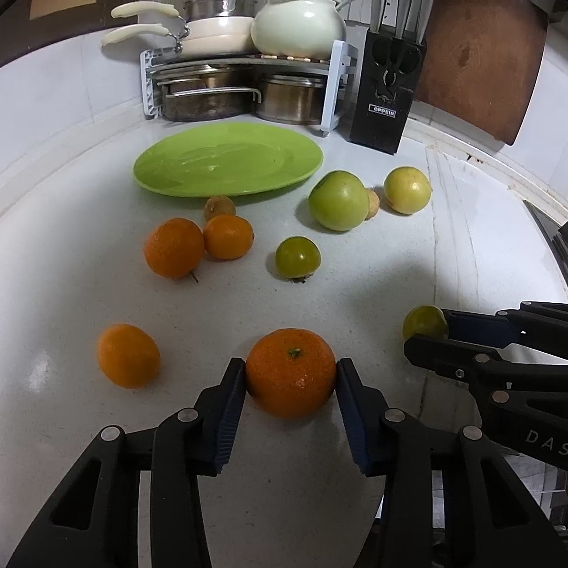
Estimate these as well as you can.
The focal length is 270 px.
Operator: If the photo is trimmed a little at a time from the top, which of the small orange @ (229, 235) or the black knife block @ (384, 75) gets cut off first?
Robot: the black knife block
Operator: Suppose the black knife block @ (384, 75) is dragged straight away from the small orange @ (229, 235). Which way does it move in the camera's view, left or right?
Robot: right
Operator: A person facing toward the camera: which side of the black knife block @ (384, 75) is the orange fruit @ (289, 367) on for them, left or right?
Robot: right
